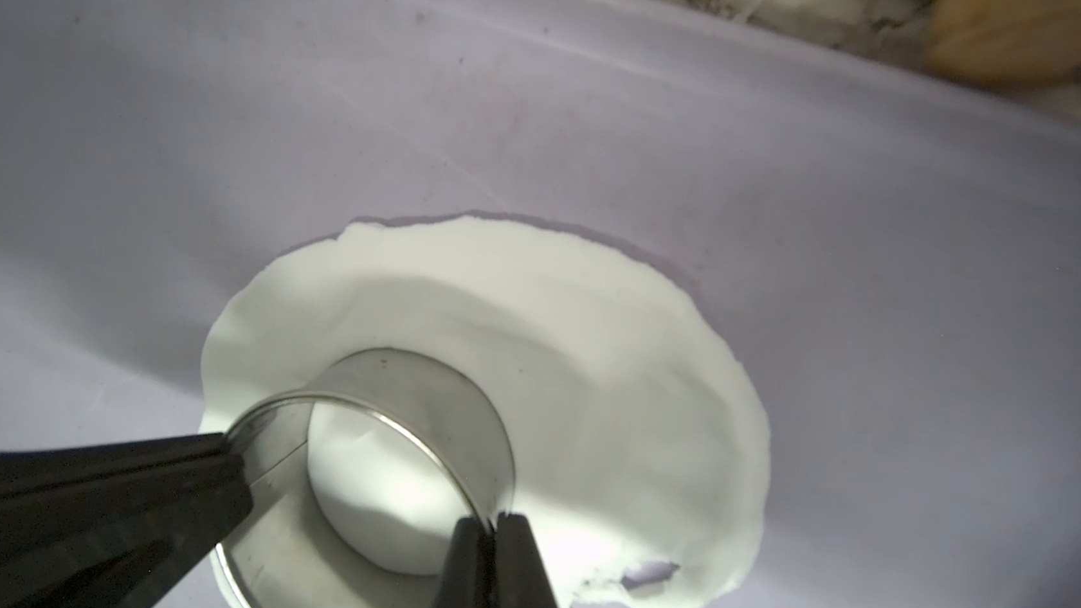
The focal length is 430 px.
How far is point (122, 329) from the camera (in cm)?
14.5
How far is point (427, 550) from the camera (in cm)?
12.8
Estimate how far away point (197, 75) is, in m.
0.12
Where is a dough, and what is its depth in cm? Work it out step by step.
Pixel: (620, 392)
Opposite edges: (268, 267), (762, 519)
Apparent span = sqrt((762 - 268)^2 + (519 - 267)^2) = 555 px
True span ≈ 14.4 cm
Distance from the camera = focal length * true span / apparent span = 430 * 14.4 / 555 = 11.2 cm
